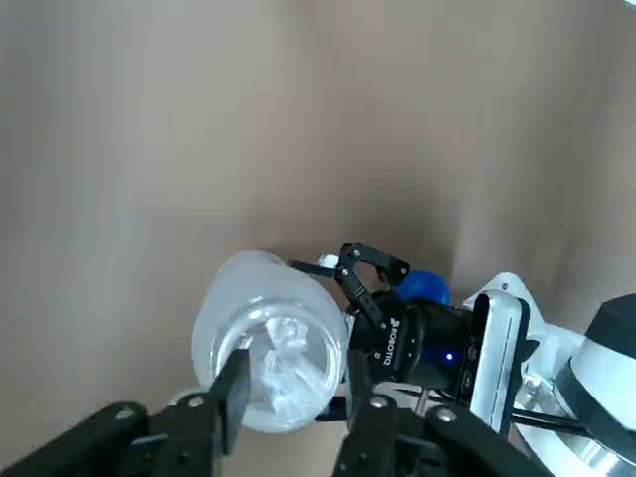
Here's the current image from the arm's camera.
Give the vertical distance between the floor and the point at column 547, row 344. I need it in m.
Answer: ~0.214 m.
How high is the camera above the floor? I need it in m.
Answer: ~0.413 m.
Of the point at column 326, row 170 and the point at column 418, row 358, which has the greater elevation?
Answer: The point at column 418, row 358.
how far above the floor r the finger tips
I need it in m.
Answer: ~0.260 m.
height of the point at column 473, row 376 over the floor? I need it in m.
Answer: ~0.207 m.
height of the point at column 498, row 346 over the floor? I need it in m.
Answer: ~0.212 m.
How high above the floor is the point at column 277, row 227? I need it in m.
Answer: ~0.000 m.
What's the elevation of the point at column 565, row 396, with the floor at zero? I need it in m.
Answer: ~0.239 m.
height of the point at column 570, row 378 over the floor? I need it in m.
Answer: ~0.238 m.
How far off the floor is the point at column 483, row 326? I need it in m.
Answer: ~0.206 m.
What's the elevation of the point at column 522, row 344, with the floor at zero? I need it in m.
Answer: ~0.217 m.
